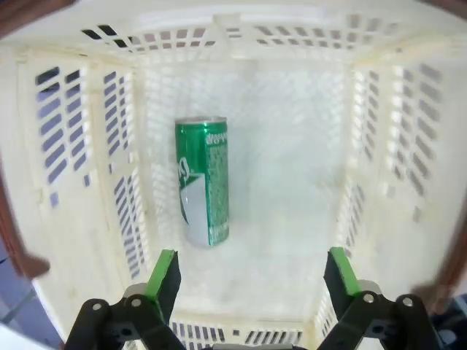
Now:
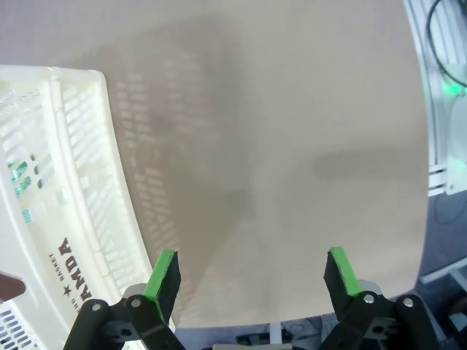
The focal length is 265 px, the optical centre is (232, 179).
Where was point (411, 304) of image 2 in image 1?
on the gripper
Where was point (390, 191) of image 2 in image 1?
out of view
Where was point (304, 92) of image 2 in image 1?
out of view
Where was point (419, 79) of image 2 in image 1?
out of view
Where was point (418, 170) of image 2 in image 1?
out of view
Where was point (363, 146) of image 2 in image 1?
out of view
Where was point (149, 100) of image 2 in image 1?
hidden
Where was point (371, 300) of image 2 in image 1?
on the gripper
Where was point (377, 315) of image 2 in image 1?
on the gripper
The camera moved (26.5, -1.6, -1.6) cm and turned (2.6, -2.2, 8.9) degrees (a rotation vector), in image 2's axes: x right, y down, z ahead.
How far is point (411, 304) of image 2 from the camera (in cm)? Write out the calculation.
In image 1: it moves with the camera, so can't triangulate
Depth ≈ 7.6 cm
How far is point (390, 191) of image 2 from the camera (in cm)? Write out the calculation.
In image 1: out of view, so can't triangulate
Depth ≈ 26.7 cm
